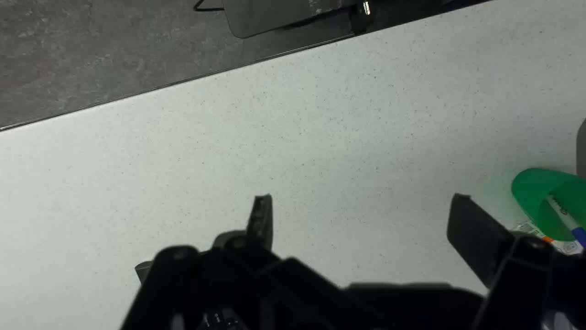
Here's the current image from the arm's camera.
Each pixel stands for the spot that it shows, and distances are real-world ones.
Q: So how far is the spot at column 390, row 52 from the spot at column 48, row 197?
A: Roughly 21.5 in.
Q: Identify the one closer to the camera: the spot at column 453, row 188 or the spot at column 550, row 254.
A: The spot at column 550, row 254.
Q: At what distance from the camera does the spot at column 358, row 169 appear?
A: Roughly 18.5 in.
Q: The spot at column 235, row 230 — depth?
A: Roughly 20.2 in.
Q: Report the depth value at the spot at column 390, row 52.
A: Roughly 16.6 in.
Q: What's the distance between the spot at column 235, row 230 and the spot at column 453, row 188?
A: Roughly 12.7 in.
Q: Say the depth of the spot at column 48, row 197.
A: Roughly 20.6 in.
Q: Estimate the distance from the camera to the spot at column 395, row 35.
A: Roughly 16.3 in.
